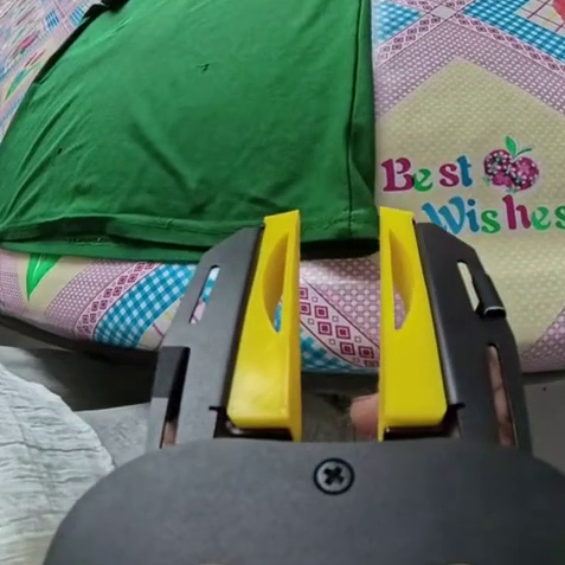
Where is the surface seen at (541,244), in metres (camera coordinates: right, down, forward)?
(0.185, -0.021, 0.191)

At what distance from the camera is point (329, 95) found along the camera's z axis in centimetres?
25.9

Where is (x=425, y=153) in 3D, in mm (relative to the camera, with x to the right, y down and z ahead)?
(109, -98, 226)

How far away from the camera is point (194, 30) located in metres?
0.361

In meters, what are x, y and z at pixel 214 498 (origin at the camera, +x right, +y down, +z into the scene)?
(-0.012, 0.036, 0.051)

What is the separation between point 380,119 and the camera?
244 mm

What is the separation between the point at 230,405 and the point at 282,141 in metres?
0.246

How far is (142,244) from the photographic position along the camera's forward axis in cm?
30.5

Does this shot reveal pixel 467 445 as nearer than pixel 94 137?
Yes

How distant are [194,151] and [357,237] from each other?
18.7cm

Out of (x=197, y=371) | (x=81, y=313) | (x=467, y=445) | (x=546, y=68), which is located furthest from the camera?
(x=81, y=313)

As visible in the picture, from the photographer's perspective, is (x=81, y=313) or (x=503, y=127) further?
(x=81, y=313)

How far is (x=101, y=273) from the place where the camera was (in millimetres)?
319

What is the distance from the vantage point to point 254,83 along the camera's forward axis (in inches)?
11.67

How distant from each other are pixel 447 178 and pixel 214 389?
225 millimetres

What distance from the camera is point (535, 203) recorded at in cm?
19.4

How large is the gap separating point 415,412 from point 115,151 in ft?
1.312

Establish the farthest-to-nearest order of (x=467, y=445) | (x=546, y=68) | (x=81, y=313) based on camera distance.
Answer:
1. (x=81, y=313)
2. (x=546, y=68)
3. (x=467, y=445)

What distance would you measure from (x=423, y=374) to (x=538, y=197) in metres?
0.218

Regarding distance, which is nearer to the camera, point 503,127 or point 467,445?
point 467,445

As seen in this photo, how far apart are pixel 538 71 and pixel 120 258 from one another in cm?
43.6

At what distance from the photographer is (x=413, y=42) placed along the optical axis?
0.247 metres

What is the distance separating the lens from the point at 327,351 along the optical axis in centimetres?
22.8
